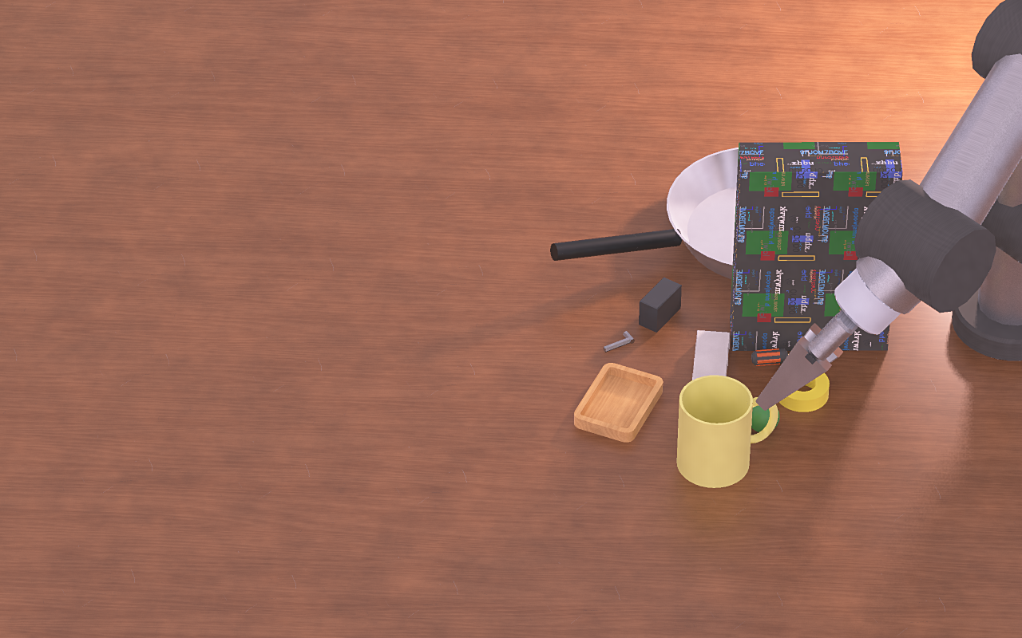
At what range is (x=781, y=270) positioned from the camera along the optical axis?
5.099 m

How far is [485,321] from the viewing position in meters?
5.225

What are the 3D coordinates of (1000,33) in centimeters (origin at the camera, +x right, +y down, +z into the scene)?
(56.8, -33.1, 492.4)

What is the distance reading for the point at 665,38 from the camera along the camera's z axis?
5.650 meters

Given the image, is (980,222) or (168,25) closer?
(980,222)

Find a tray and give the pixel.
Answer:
[618,402]

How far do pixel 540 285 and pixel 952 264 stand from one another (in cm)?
69.5

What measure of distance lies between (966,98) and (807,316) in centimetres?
55.2

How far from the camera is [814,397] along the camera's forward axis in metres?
5.096

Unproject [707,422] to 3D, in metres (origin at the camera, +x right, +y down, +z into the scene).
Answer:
(0.228, 0.120, 4.942)

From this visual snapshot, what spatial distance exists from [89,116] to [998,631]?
1443 mm

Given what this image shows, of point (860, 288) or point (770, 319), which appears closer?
point (860, 288)

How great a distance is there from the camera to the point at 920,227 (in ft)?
15.619

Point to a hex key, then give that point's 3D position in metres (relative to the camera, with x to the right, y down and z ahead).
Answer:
[619,343], at (0.133, 0.030, 5.187)

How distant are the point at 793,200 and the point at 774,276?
12.0cm

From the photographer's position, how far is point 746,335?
5.168 m

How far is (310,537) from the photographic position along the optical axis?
4.941 metres

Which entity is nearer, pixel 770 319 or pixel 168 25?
pixel 770 319

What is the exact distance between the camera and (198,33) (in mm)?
5654
